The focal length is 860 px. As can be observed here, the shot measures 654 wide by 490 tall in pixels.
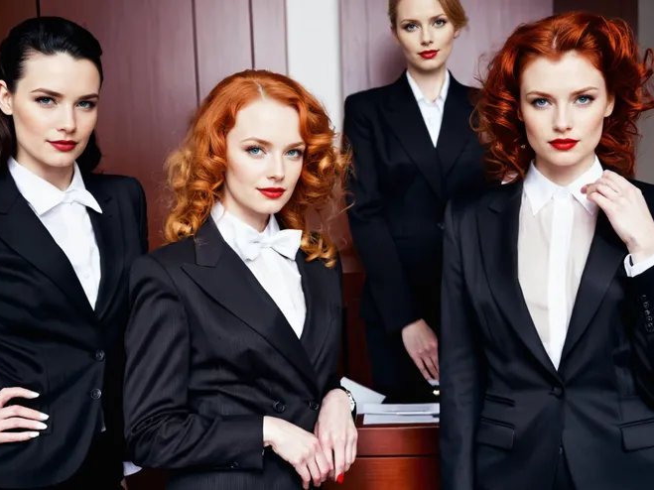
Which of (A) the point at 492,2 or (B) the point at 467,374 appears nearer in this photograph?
(B) the point at 467,374

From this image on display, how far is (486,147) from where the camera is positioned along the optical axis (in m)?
2.95

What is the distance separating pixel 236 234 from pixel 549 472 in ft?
2.80

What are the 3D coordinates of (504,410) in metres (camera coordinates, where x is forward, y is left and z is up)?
(1.90, -0.39, -0.37)

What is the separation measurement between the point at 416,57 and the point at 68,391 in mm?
1591

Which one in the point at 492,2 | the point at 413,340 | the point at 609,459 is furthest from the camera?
the point at 492,2

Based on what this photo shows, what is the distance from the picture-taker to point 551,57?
1.88m

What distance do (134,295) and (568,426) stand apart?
97 cm

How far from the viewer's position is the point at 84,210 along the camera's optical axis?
2.21 metres

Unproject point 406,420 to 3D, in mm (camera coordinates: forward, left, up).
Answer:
(2267, -210, -463)

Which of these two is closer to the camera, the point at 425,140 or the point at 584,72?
the point at 584,72

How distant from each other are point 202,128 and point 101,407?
75 centimetres

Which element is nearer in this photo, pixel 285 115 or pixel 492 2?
pixel 285 115

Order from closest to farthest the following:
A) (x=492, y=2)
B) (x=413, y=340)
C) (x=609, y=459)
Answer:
(x=609, y=459)
(x=413, y=340)
(x=492, y=2)

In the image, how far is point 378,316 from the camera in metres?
3.00

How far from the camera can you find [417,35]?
2.86 meters

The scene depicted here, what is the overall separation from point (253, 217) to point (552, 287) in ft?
2.27

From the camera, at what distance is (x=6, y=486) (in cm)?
198

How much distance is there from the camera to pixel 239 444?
5.74 feet

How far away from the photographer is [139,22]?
3.80 metres

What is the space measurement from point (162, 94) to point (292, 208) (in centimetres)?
193

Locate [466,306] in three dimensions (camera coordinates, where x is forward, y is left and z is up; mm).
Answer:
(1974, -321, -140)

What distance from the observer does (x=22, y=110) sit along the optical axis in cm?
206
